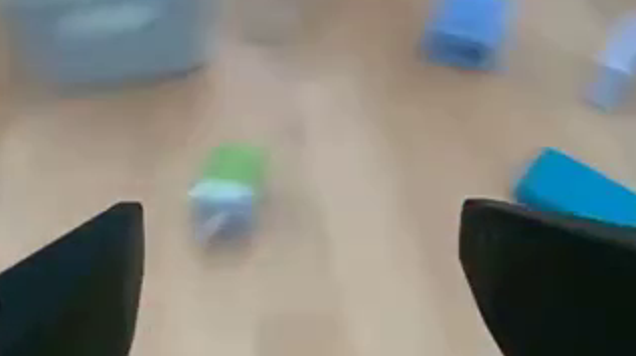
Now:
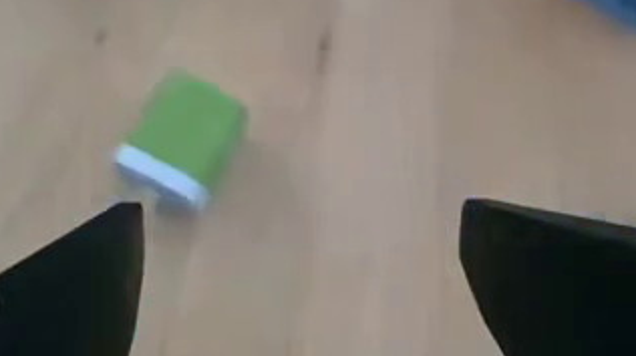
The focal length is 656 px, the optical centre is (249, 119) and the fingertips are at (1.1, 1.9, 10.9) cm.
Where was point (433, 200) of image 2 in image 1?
[397, 189]
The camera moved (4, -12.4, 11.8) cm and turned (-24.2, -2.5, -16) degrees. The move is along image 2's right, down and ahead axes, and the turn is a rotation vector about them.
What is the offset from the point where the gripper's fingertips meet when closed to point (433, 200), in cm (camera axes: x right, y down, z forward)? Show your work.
Match in image 1: (397, 189)
Lens distortion: small
Corrected for the turn = (397, 189) rotated by (24.2, 2.5, 16) degrees = (446, -47)
Parallax in y = -47 - 200 = -247 px
Pixels from centre = -47 - 119 = -166 px
Depth = (focal length * move down - pixels from centre * move ahead) / parallax = (656 * (-12.4) - (-166) * 11.8) / (-247) = (-8134.4 - (-1958.8)) / (-247) = -6175.6 / (-247) = 25.0 cm
Right of the camera = (x - centre x) * depth / focal length = (433 - 249) * 25.0 / 656 = 7.0 cm
Down from the camera = (y - centre y) * depth / focal length = (200 - 119) * 25.0 / 656 = 3.1 cm
From the fingertips = (right, down, depth) - fingertips = (7.0, 3.1, 25.0) - (1.1, 1.9, 10.9) = (5.9, 1.2, 14.1) cm
If I closed now, would that point be between the fingertips? no
